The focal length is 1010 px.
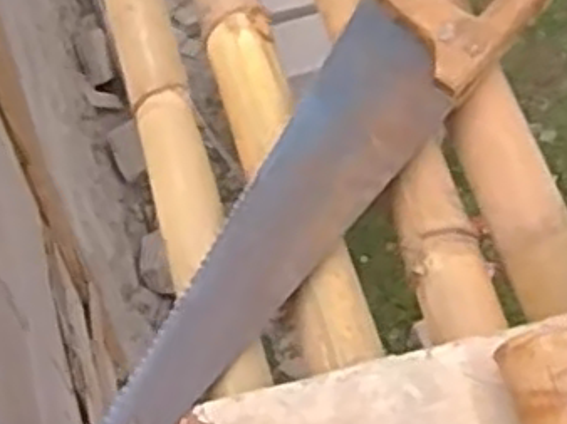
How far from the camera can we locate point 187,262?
737 mm

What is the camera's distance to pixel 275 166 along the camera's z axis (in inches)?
29.80

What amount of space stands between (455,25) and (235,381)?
0.327 m

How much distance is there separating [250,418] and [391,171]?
0.695 feet

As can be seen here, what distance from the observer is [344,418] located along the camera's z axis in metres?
0.656

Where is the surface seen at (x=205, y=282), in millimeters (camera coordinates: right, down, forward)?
(-55, 50, 712)

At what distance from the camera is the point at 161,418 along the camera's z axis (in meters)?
0.669

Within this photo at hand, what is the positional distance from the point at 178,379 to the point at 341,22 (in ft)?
1.137

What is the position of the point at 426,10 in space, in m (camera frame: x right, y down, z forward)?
(0.111, -0.157, 0.811)

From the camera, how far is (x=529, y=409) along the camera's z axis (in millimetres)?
616

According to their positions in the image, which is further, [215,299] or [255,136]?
[255,136]

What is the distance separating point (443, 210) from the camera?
2.475ft

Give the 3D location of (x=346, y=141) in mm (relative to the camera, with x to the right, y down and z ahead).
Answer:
(46, -52, 761)

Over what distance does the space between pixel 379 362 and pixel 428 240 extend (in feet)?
0.352

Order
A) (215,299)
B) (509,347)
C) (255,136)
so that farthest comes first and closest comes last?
(255,136)
(215,299)
(509,347)

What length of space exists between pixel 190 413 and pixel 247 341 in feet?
0.207

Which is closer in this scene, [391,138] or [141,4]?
[391,138]

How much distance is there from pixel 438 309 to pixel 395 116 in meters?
0.150

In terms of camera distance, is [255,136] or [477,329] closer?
[477,329]

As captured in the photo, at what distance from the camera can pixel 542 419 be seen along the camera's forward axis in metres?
0.609

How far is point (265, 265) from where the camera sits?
70.7 cm

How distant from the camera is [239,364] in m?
0.687

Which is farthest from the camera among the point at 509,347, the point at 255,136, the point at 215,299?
the point at 255,136
